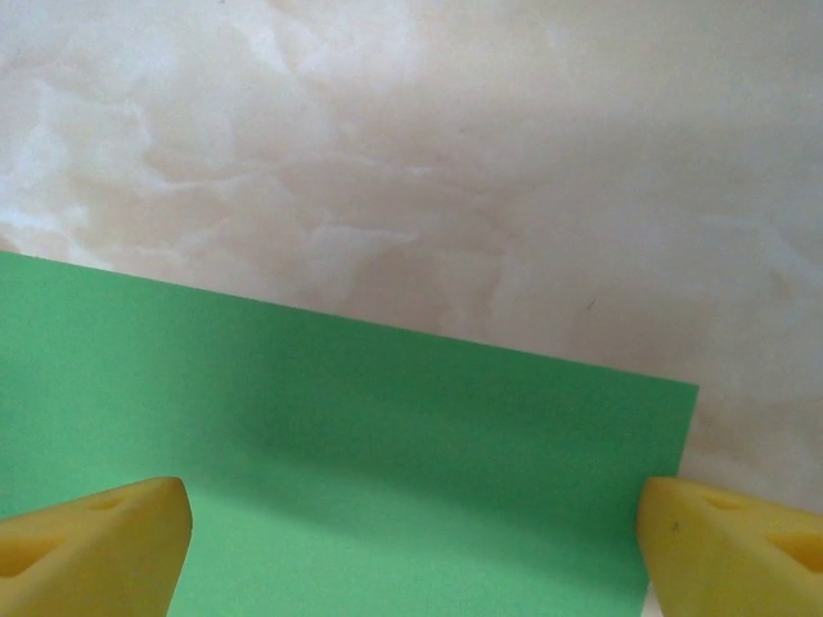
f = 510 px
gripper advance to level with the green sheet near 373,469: 1.1 cm.
